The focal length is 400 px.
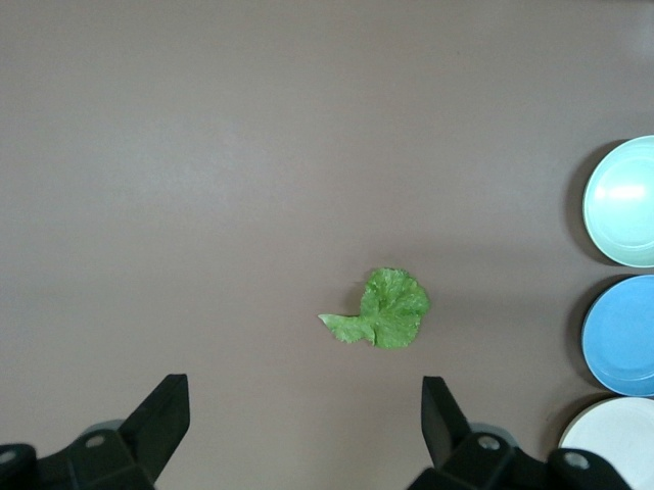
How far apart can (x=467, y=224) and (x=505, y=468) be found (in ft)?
1.830

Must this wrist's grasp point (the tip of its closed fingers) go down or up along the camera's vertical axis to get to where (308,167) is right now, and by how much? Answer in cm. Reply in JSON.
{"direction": "up", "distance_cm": 18.7}

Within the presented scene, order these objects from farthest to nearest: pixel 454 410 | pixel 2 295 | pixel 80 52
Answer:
pixel 2 295
pixel 80 52
pixel 454 410

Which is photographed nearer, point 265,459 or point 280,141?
point 280,141

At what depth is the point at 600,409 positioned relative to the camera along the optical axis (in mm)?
638

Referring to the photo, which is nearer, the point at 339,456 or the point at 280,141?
the point at 280,141

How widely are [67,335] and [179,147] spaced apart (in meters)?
0.352

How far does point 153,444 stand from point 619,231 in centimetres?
70.8

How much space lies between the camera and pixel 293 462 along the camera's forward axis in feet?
2.157

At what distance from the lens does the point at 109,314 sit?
2.057 ft

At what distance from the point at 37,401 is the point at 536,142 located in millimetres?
899

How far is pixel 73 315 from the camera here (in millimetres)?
626

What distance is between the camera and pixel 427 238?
0.620m

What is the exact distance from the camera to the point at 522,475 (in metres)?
0.099

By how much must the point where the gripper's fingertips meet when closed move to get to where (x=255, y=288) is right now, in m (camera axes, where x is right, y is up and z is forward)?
(-0.107, 0.001, 0.461)

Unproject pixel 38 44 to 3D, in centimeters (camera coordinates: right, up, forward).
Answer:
(-43.1, 30.3, 58.1)

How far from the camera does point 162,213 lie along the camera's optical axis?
24.03 inches

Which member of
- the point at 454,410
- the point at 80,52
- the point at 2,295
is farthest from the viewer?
the point at 2,295

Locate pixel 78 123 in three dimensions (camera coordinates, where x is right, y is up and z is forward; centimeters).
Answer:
(-38.2, 19.2, 59.4)

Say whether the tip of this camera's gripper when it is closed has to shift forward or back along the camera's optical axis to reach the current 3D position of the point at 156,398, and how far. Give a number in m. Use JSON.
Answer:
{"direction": "back", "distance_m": 0.035}

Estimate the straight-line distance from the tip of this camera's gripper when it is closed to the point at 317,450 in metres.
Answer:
0.562

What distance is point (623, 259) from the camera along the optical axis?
0.608 meters

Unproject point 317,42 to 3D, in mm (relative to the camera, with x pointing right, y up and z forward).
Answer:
(-19, 309, 586)

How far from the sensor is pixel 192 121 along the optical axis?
59.6 cm

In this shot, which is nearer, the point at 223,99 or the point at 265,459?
the point at 223,99

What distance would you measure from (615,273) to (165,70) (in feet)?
2.522

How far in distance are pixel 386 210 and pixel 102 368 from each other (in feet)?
1.711
